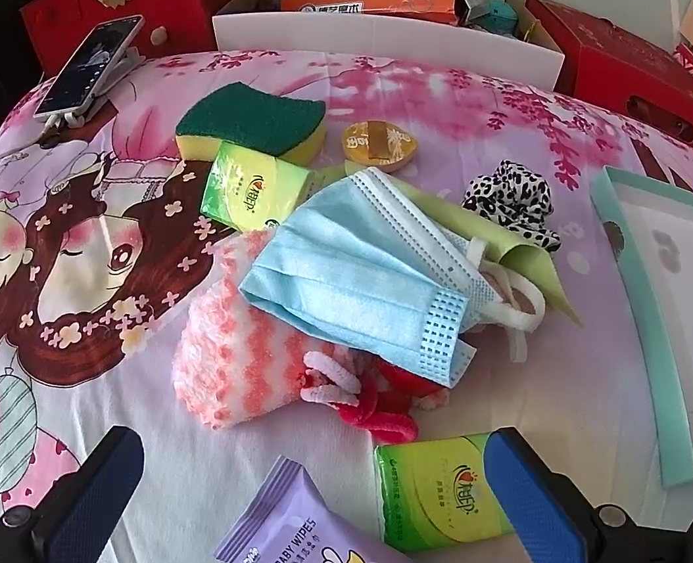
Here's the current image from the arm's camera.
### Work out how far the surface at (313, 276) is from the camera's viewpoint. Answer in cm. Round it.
14

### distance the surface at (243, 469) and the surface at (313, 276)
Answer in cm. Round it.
9

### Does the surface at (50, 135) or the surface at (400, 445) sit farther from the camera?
surface at (50, 135)

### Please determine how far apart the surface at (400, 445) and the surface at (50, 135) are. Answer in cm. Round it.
40

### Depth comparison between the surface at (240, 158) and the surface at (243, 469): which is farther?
surface at (240, 158)

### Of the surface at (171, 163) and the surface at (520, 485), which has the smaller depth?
surface at (520, 485)

